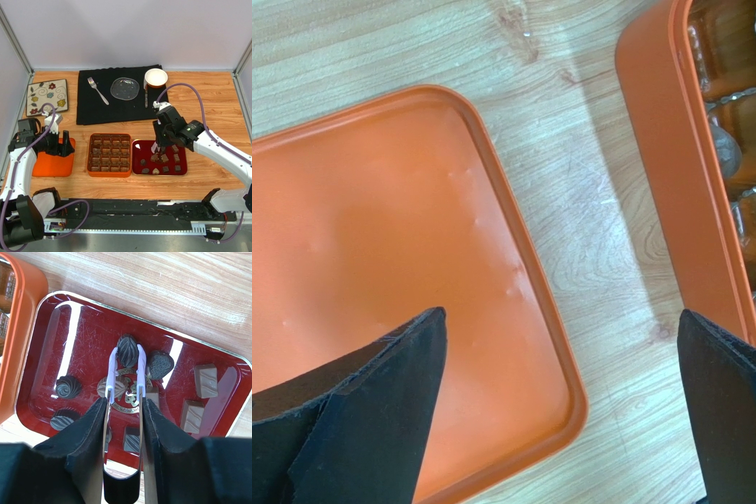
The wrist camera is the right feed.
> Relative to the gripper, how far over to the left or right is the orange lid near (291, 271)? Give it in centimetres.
11.7 left
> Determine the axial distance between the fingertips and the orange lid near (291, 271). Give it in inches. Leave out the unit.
1.7
